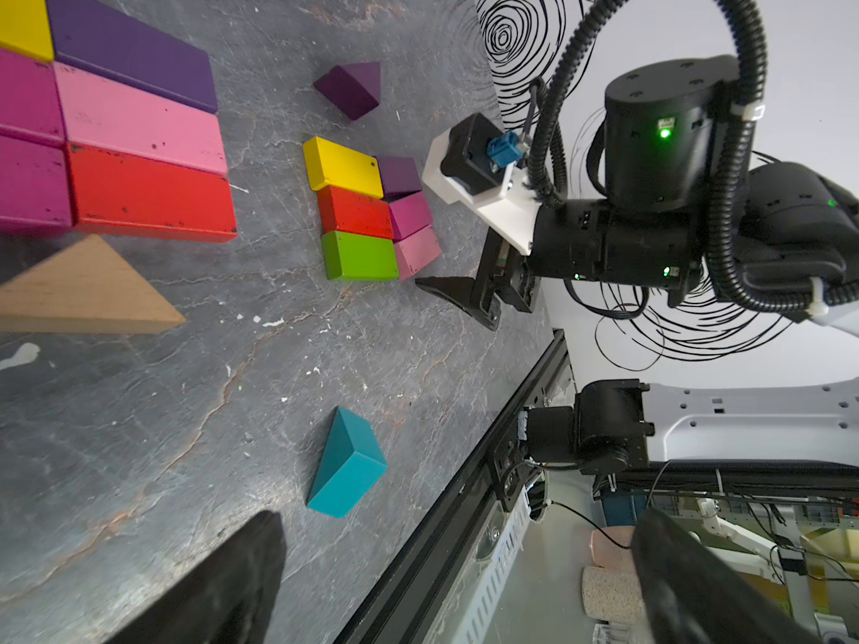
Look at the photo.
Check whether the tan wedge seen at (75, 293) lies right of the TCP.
No.

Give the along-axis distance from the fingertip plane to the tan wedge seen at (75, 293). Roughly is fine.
5 cm.

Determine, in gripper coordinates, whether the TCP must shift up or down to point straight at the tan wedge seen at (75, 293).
Up.

